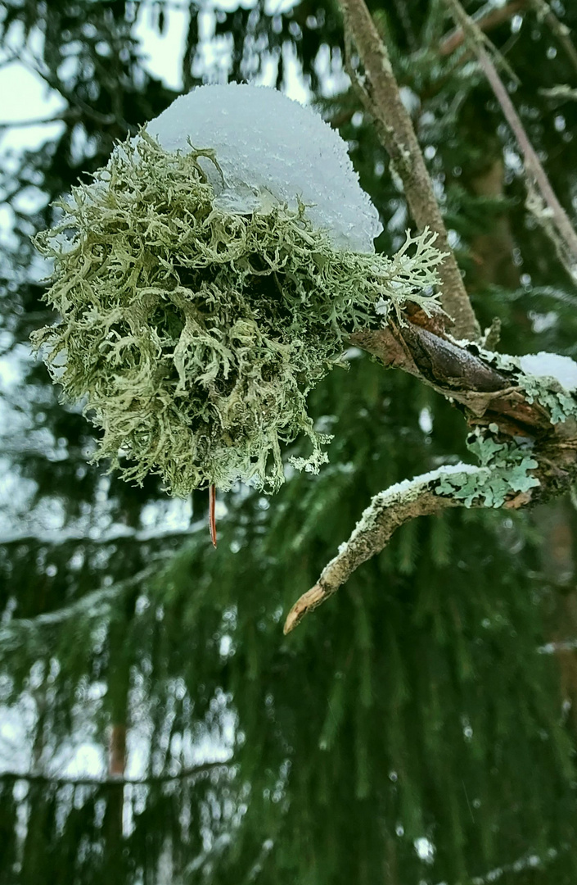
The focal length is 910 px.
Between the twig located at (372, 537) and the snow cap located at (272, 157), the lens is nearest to the snow cap.
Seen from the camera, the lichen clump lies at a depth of 0.167 meters.
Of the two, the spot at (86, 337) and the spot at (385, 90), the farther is the spot at (385, 90).
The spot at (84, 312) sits 0.172 meters from the camera.
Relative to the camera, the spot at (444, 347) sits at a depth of 0.187 meters.
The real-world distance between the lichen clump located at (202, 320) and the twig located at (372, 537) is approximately 0.070 meters.
